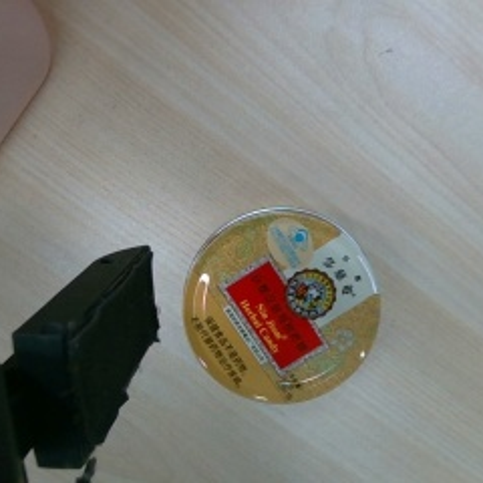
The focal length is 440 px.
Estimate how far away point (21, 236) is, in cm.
16.8
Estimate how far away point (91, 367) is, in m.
0.06
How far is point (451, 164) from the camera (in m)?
0.17
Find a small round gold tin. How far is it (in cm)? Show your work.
Pixel: (282, 304)
Endpoints: (186, 296), (377, 312)
Apparent size = √((377 - 186)² + (312 - 296)²) = 192 px
True size ≈ 6.7 cm
Distance = focal length × true size / apparent size = 440 × 6.7 / 192 = 15.4 cm
